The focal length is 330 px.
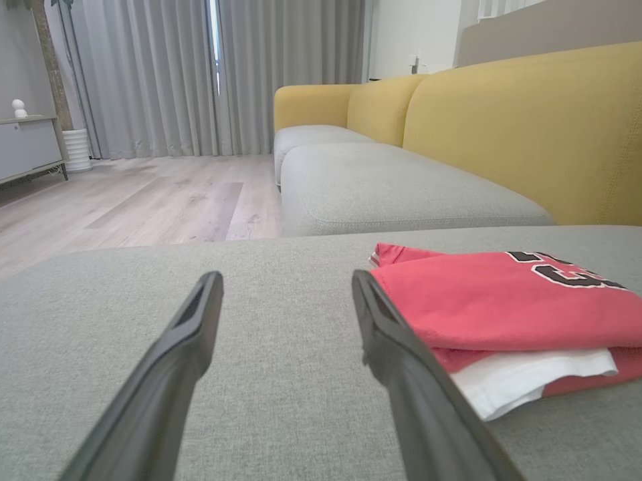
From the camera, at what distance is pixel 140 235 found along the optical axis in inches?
55.07

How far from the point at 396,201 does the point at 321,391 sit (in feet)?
1.837

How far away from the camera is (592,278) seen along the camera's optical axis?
28.2 cm

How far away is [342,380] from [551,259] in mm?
227

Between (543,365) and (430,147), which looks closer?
(543,365)

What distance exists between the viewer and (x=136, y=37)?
9.976 ft

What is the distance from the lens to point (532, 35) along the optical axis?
4.197ft

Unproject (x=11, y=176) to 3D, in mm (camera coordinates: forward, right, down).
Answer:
(1837, -1956, -414)

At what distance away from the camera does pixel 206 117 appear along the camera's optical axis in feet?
11.211

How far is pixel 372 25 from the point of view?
3.089m

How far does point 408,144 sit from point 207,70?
2596 mm

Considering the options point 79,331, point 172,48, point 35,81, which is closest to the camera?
point 79,331

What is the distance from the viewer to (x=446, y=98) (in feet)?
4.229

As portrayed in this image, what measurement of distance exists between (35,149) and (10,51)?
0.922m

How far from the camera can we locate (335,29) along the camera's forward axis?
3311mm

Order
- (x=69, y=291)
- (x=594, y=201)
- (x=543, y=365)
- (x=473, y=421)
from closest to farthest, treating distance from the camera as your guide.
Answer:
(x=473, y=421) < (x=543, y=365) < (x=69, y=291) < (x=594, y=201)

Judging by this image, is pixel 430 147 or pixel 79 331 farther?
pixel 430 147

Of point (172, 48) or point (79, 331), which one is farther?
point (172, 48)

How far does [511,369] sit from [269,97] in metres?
3.664

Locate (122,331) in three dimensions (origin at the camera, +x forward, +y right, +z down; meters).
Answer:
(0.256, -0.168, 0.077)

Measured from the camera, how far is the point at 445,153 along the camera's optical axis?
4.191 feet

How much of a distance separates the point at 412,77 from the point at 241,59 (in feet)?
7.358

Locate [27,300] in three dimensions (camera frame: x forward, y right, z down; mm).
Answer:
(305, -310, 63)
